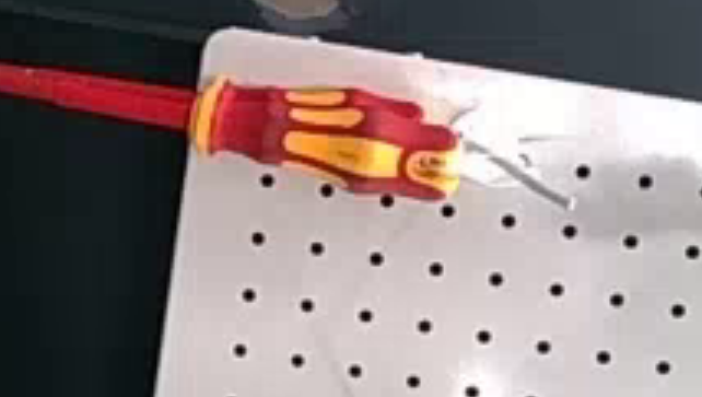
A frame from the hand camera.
Checking: how far is pixel (34, 326) from my camera right now?
a) 193 millimeters
b) 396 millimeters
b
Checking: how far is pixel (454, 319) from my camera right now?
a) 358 millimeters
b) 114 millimeters
c) 202 millimeters
a
Checking: how far is pixel (490, 77) from my camera right now?
a) 830 millimeters
b) 216 millimeters
c) 338 millimeters
d) 530 millimeters
c
Checking: how far is pixel (700, 365) from my camera right now?
a) 2244 millimeters
b) 672 millimeters
c) 1227 millimeters
d) 367 millimeters
d
Checking: how far is pixel (244, 21) from my camera right now?
a) 265 millimeters
b) 374 millimeters
b
